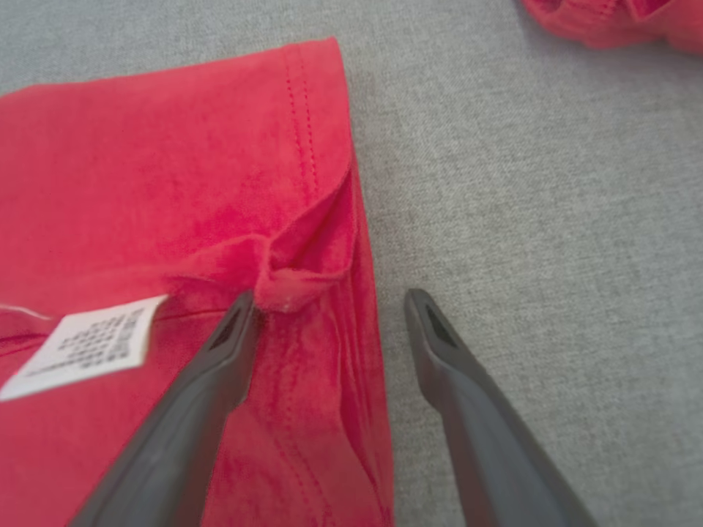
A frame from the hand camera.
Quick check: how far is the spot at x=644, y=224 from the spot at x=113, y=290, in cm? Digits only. 16.2
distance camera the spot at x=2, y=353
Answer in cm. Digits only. 11.0
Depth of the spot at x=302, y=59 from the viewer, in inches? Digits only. 5.1
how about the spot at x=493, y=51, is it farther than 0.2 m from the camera no
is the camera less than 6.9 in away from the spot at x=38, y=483 yes
